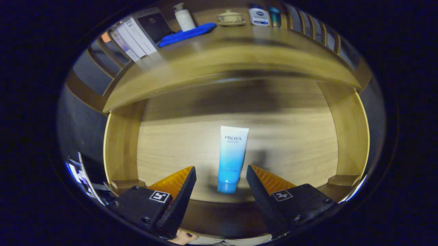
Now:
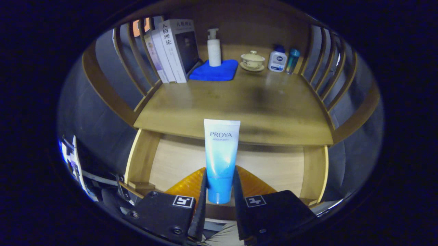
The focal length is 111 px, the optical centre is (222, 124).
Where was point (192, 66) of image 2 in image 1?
[163, 37]
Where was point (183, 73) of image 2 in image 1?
[151, 43]
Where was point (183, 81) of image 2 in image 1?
[153, 50]
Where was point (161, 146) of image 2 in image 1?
[143, 131]
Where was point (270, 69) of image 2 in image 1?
[254, 24]
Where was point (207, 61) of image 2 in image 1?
[180, 30]
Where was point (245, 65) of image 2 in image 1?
[222, 21]
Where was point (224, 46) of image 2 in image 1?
[195, 14]
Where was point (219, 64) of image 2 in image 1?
[193, 27]
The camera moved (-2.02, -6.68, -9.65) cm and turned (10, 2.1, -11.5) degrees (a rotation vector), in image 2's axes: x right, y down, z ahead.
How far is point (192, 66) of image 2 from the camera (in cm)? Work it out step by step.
Match in image 1: (163, 37)
Lens distortion: too large to triangulate
Depth ≈ 32.2 cm
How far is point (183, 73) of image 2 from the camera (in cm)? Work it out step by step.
Match in image 1: (151, 43)
Lens distortion: too large to triangulate
Depth ≈ 27.8 cm
